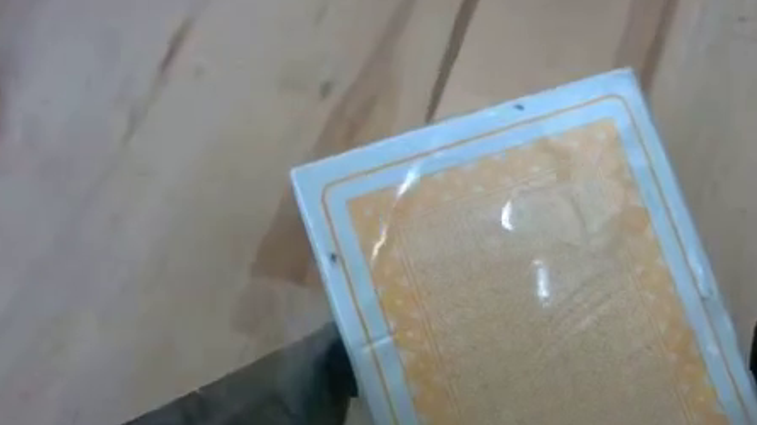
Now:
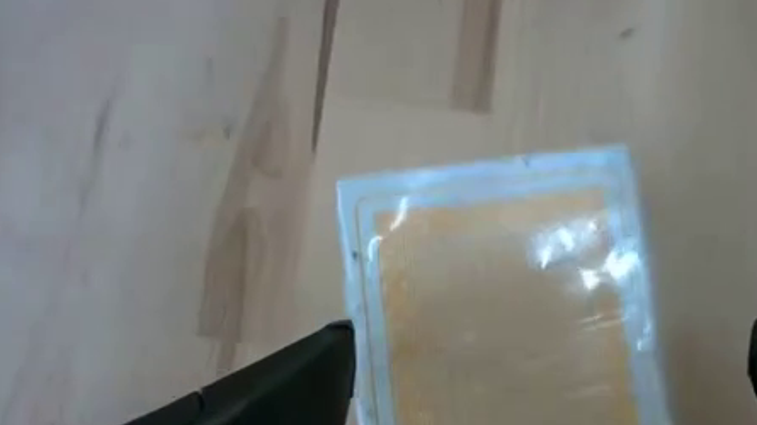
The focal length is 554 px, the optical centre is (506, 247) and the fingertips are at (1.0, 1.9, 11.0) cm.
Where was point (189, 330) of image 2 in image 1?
[224, 317]
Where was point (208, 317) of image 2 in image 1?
[248, 305]
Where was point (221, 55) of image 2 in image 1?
[334, 8]
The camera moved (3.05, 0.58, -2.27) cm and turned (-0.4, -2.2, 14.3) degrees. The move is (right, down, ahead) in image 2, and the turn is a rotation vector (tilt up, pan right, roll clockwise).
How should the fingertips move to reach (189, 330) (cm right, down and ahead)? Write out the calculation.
Match in image 1: (224, 317)
Lens distortion: small
With the camera's turn undone = (224, 317) rotated by (0.4, 2.2, -14.3) degrees = (275, 375)
Shift in x = 275 - 189 = 86 px
Pixels from centre = 275 - 506 = -231 px
Depth = (focal length × move right - pixels from centre × move ahead) / shift = (554 × 3.05 - (-231) × (-2.27)) / 86 = (1689.7 - 524.37) / 86 = 1165.33 / 86 = 13.6 cm
Right of the camera = (x - centre x) × depth / focal length = (189 - 506) × 13.6 / 554 = -7.8 cm
Down from the camera = (y - centre y) × depth / focal length = (330 - 247) × 13.6 / 554 = 2.0 cm
Offset = (right, down, depth) - fingertips = (-7.8, 2.0, 13.6) - (1.0, 1.9, 11.0) = (-8.8, 0.1, 2.6) cm
Between the fingers? no
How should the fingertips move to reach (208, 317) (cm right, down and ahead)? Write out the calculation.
Match in image 1: (248, 305)
Lens distortion: small
With the camera's turn undone = (248, 305) rotated by (0.4, 2.2, -14.3) degrees = (295, 358)
Shift in x = 295 - 208 = 87 px
Pixels from centre = 295 - 506 = -211 px
Depth = (focal length × move right - pixels from centre × move ahead) / shift = (554 × 3.05 - (-211) × (-2.27)) / 87 = (1689.7 - 478.97) / 87 = 1210.73 / 87 = 13.9 cm
Right of the camera = (x - centre x) × depth / focal length = (208 - 506) × 13.9 / 554 = -7.5 cm
Down from the camera = (y - centre y) × depth / focal length = (317 - 247) × 13.9 / 554 = 1.8 cm
Offset = (right, down, depth) - fingertips = (-7.5, 1.8, 13.9) - (1.0, 1.9, 11.0) = (-8.5, -0.1, 2.9) cm
Between the fingers? no
